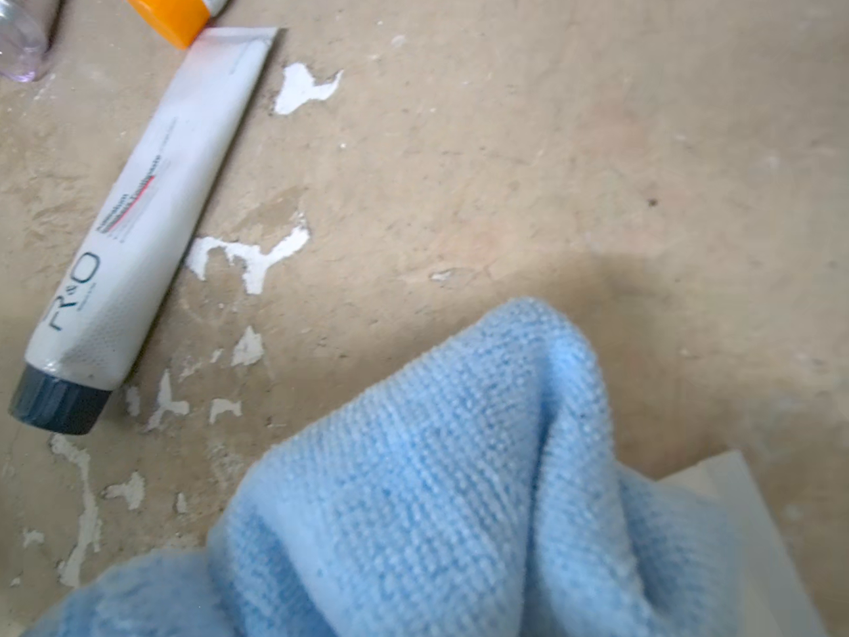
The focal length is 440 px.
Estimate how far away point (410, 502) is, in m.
0.071
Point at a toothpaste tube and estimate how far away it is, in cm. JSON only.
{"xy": [148, 229], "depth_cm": 17.0}
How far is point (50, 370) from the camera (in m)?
0.161
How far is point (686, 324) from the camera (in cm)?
11.0
